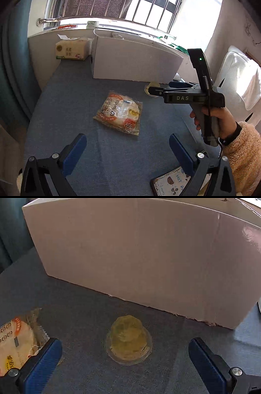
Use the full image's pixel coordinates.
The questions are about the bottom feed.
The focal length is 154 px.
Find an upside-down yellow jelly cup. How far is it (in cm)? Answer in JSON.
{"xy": [129, 340], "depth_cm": 14.2}
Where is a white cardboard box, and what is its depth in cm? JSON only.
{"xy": [151, 255], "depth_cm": 12.3}
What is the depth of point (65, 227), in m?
0.134
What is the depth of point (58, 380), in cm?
12.2
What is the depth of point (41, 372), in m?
0.074
